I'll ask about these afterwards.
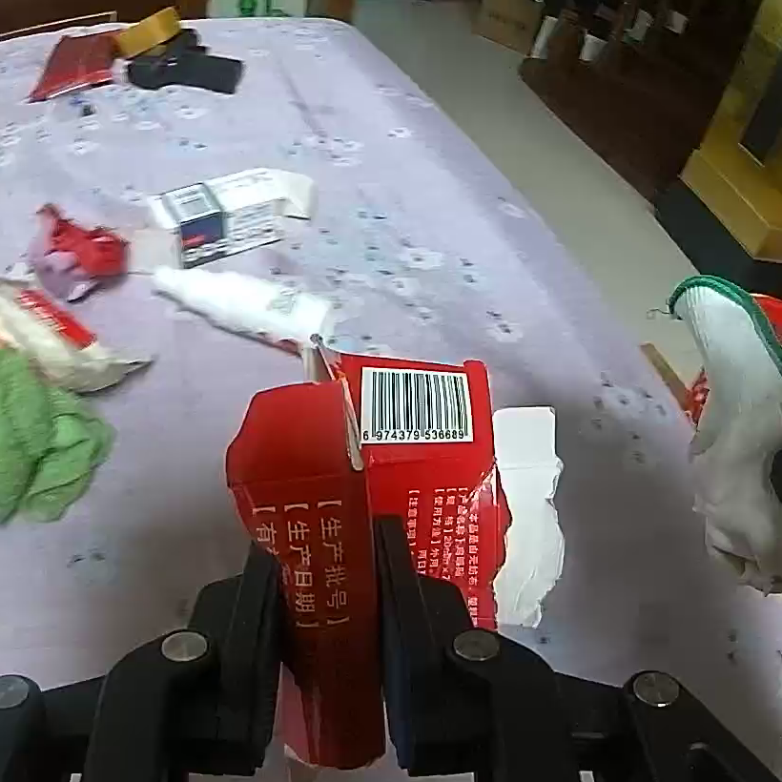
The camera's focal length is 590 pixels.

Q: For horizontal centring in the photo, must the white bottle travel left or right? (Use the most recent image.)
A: Right.
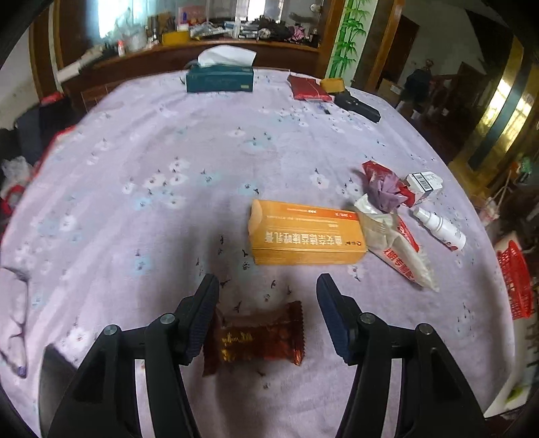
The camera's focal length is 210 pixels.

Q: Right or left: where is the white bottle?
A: Right.
